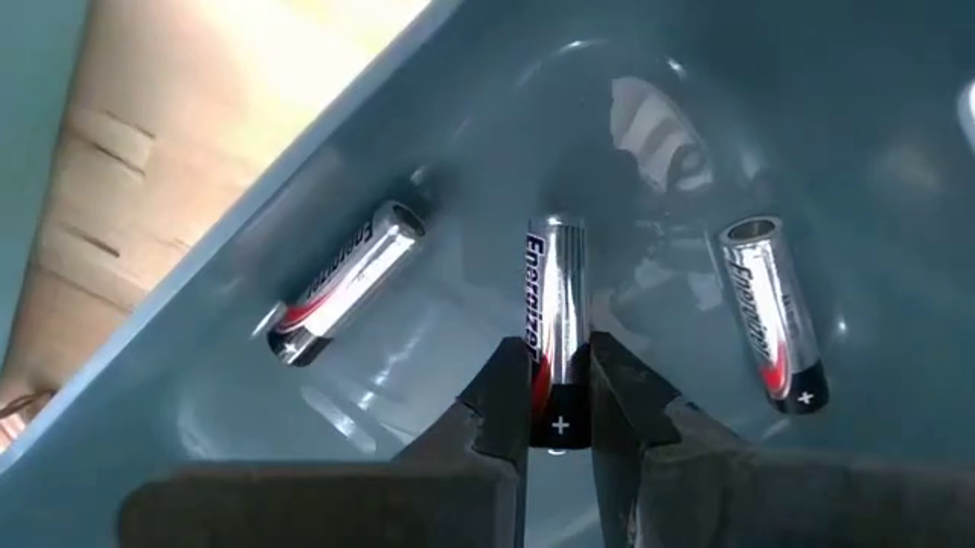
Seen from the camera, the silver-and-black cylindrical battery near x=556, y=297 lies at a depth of 9.7 cm.
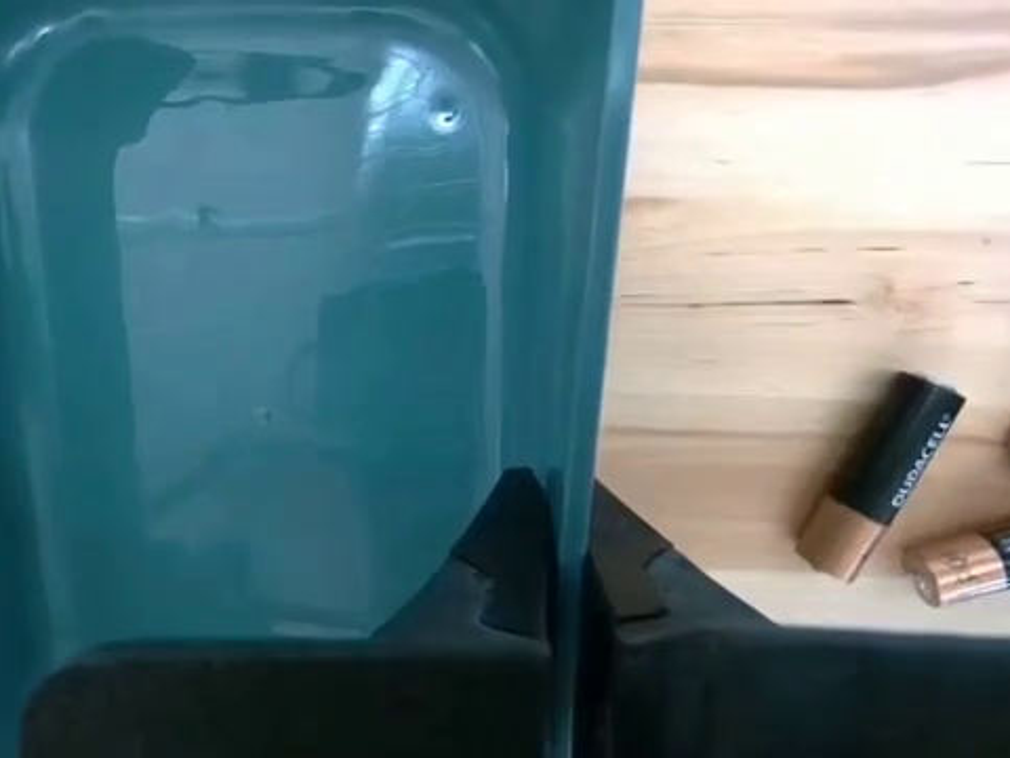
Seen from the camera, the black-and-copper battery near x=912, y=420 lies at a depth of 14.6 cm.
